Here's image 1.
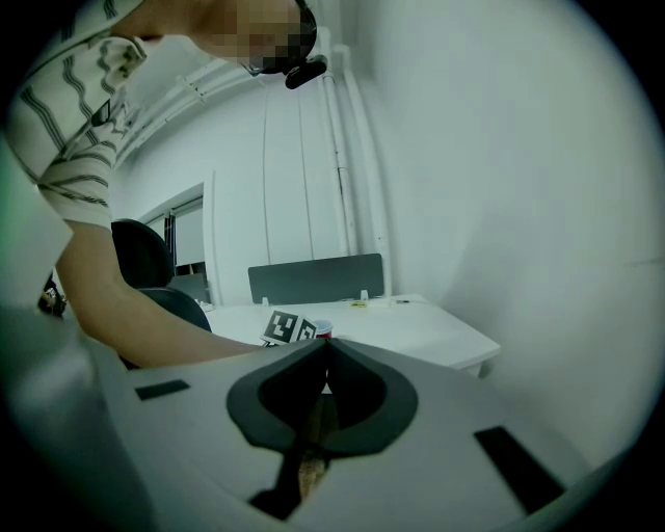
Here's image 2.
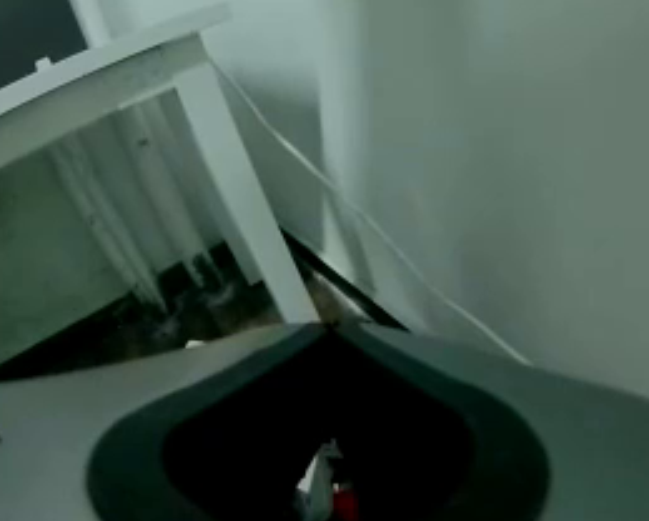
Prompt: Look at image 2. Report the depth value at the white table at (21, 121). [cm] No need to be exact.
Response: 32 cm

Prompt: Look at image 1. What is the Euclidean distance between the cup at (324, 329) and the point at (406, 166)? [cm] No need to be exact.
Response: 108 cm

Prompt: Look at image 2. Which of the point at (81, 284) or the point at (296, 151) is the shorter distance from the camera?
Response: The point at (296, 151)

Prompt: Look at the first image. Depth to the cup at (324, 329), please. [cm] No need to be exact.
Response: 40 cm

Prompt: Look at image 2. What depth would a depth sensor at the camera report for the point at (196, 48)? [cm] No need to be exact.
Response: 37 cm

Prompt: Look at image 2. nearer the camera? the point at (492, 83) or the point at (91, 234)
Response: The point at (492, 83)

